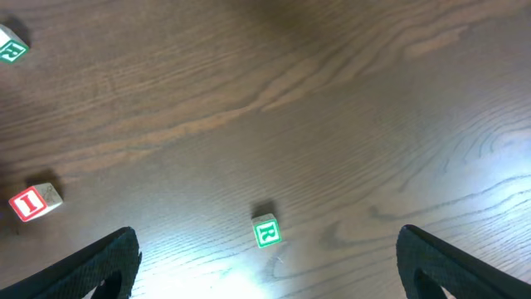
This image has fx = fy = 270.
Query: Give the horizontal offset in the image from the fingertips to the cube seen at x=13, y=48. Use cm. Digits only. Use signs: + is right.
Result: -29.0
